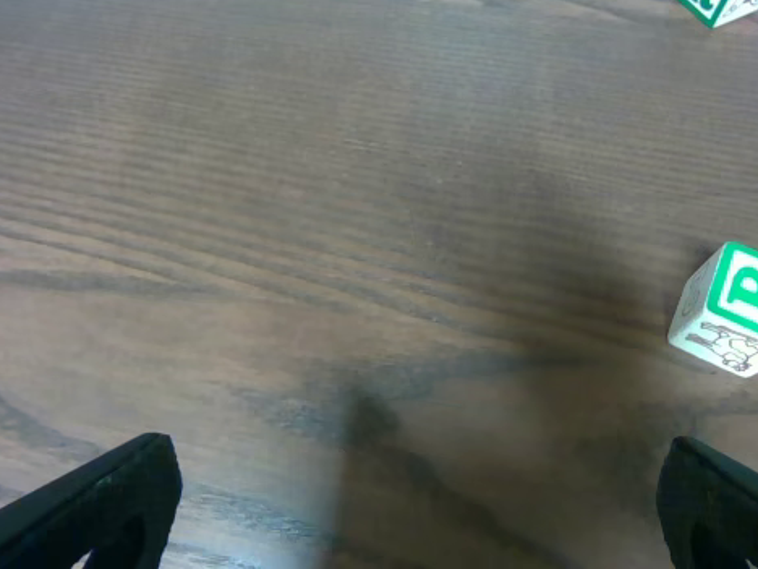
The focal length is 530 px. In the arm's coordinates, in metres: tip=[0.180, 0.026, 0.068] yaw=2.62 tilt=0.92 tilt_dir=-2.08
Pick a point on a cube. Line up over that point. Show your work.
Cube: at (739, 326)
Where the gripper would land: (414, 497)
Error right in the image ≈ 0.101 m
Error up in the image ≈ 0.048 m
Image right, in the arm's axes = (cos(yaw), sin(yaw)) = (cos(2.62), sin(2.62)) = (-0.867, 0.498)
Image up, in the arm's axes = (-sin(yaw), cos(yaw)) = (-0.498, -0.867)
Move = error right × image right + error up × image up = 0.101 × (-0.867, 0.498) + 0.048 × (-0.498, -0.867) = (-0.111, 0.009) m
Goal = tip + move = (0.180, 0.026) + (-0.111, 0.009) = (0.069, 0.035) m
Length of the move = √((-0.111)² + 0.009²) = 0.111 m
Lined up already (within 0.02 m)? 0.111 ≥ 0.02, so no
